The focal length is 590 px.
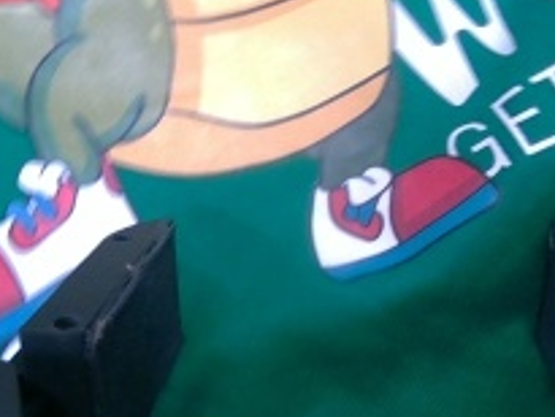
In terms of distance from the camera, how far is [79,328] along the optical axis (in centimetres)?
6.5

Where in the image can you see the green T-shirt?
(361, 380)

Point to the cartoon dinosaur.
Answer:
(180, 44)

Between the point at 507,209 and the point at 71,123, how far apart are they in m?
0.092

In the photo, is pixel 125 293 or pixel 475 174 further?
pixel 475 174

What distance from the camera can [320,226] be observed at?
9.8cm

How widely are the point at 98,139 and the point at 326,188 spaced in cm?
5.4

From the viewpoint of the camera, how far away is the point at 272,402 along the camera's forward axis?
0.307ft

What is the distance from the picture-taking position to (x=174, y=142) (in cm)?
10.8

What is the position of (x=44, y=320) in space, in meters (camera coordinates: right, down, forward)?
(-0.026, 0.013, 0.067)

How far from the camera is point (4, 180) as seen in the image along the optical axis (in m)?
0.134

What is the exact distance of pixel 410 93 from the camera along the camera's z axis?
101 mm

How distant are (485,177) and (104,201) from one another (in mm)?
67

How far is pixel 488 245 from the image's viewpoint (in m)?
0.093

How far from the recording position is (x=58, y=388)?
0.065 metres

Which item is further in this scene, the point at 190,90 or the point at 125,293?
the point at 190,90

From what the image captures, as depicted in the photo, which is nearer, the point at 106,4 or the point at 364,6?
the point at 364,6

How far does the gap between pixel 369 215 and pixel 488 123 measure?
0.025 metres

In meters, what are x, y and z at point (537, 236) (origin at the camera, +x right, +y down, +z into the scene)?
(0.042, 0.005, 0.093)
